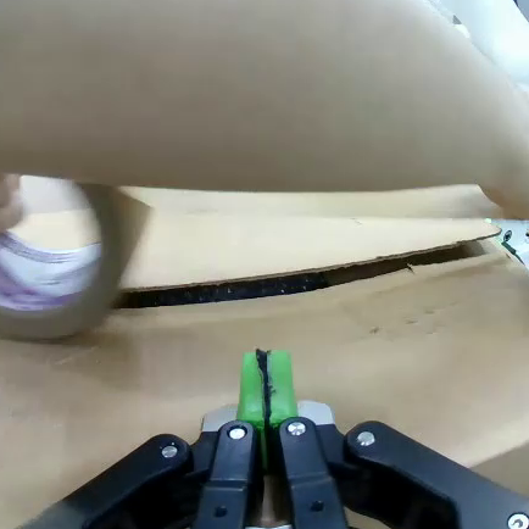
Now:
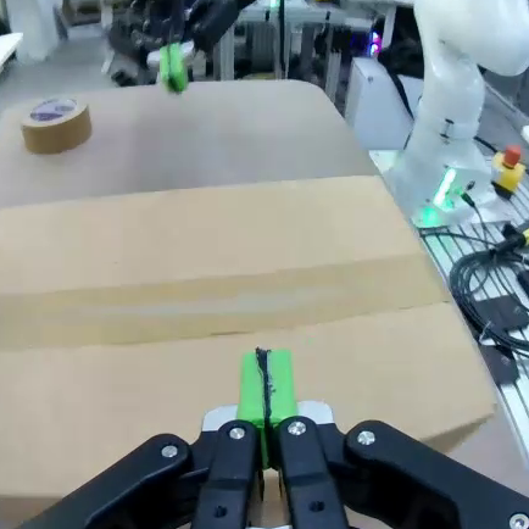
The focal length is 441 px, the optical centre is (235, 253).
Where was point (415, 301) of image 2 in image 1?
[494, 278]
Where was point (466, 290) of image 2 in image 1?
hidden
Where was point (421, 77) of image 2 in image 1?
hidden
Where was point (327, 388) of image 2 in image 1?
[410, 372]
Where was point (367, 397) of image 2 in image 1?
[466, 380]
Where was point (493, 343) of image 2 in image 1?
out of view
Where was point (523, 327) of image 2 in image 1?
out of view
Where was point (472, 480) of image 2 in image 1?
on the gripper
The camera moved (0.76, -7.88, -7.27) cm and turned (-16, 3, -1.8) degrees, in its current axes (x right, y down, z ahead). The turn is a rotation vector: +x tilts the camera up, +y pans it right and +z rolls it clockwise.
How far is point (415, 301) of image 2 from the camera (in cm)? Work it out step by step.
Same point in image 1: (494, 278)
Lens distortion: too large to triangulate
Depth ≈ 29.7 cm
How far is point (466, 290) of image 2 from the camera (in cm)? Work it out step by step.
Same point in image 1: hidden, so can't triangulate
Depth ≈ 61.2 cm
